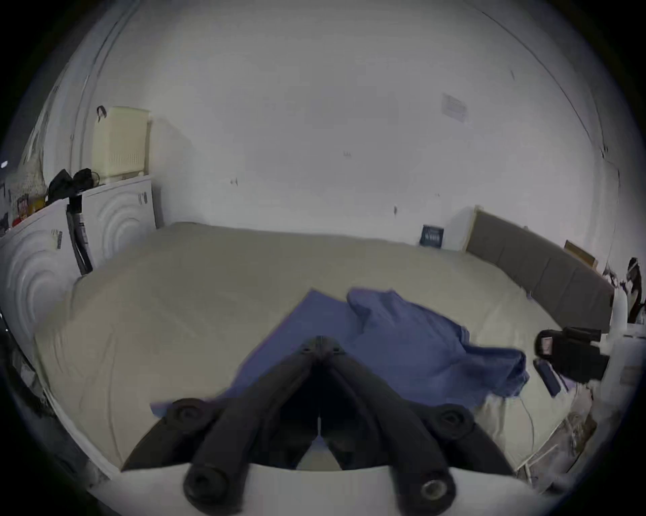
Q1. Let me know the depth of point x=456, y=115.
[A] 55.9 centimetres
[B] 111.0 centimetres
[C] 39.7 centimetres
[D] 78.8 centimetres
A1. [D]

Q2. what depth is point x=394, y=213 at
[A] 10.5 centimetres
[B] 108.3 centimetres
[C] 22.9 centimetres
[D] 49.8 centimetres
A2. [B]

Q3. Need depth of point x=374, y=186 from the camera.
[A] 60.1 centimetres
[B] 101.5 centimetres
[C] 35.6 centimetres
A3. [B]

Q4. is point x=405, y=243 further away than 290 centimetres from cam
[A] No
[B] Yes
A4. [A]

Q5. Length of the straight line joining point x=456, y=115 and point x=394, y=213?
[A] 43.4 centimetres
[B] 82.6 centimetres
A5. [B]

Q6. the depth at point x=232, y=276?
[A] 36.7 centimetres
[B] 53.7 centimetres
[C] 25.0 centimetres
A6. [B]

